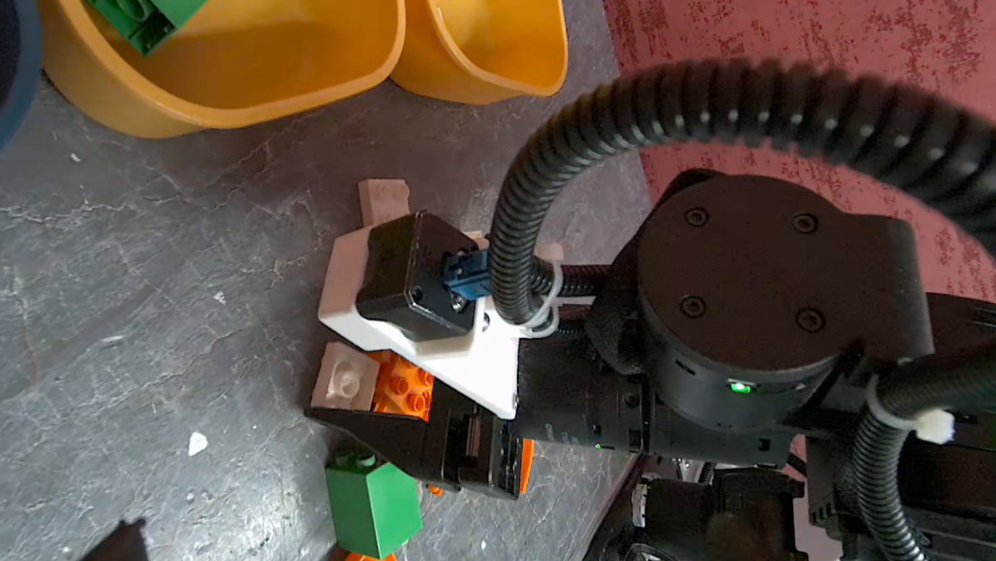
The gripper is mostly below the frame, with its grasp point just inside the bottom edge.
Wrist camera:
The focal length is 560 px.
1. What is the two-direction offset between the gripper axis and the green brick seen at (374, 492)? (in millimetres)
25 millimetres left; 140 millimetres down
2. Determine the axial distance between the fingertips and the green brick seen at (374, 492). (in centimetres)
12.6 centimetres
